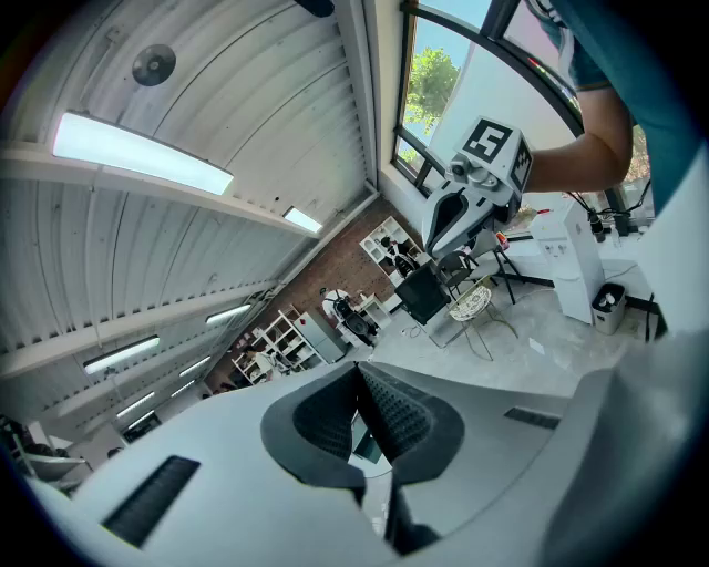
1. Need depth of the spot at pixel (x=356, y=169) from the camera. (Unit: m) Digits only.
4.934
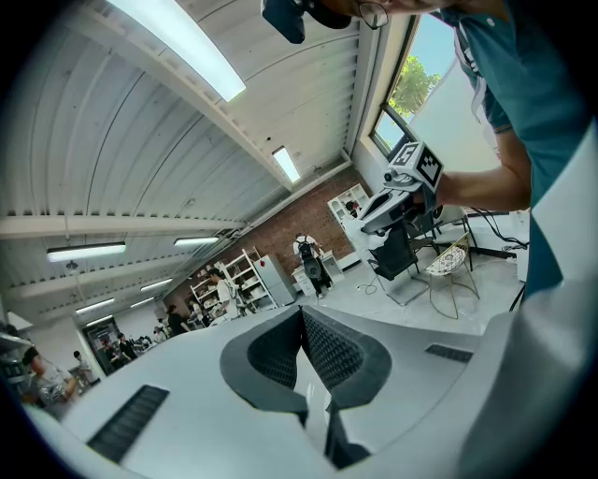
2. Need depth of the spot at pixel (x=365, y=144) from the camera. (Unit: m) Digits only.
4.455
